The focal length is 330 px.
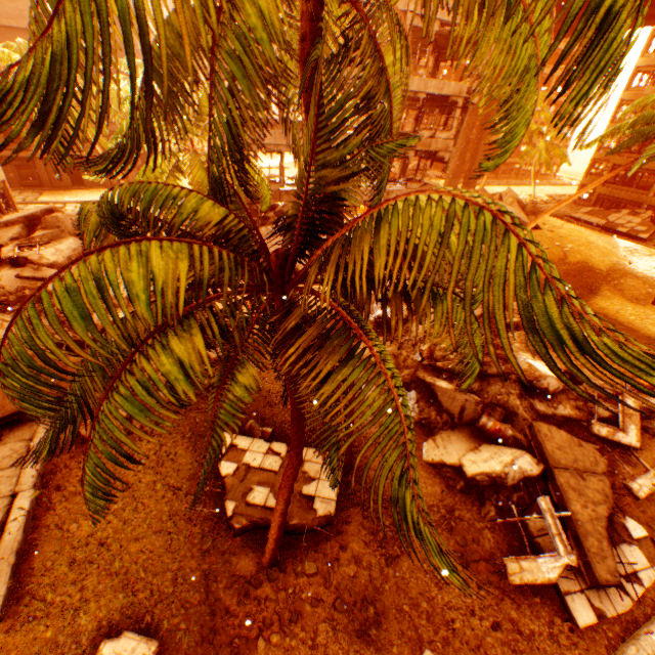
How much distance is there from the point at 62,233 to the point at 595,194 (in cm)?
4932

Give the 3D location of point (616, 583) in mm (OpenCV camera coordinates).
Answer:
(6431, 5703, 7285)

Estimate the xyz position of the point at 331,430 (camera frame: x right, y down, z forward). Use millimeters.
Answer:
(31, 904, 2877)

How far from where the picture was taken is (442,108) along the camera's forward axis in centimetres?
2333

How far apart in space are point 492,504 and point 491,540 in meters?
0.86

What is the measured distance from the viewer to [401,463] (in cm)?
212

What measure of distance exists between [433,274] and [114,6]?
487 centimetres

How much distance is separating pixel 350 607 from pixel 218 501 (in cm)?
387

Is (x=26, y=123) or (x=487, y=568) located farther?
(x=487, y=568)

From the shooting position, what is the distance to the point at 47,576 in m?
6.52

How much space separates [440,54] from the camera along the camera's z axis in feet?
76.9

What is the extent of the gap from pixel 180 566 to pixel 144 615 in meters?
0.92

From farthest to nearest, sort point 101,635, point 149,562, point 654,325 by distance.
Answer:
point 654,325 > point 149,562 > point 101,635

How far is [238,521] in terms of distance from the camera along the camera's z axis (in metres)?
7.48

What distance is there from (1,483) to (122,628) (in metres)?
4.65

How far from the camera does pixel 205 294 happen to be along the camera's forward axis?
7.10 ft

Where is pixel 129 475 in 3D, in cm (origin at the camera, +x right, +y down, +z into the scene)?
(-507, 379, 838)

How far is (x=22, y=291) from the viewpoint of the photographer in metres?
12.4

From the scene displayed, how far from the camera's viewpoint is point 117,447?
7.13 ft

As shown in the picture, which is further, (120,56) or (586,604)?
(120,56)

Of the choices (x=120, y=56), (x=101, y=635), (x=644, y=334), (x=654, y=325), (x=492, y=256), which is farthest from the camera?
(x=120, y=56)

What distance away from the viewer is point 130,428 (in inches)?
85.0
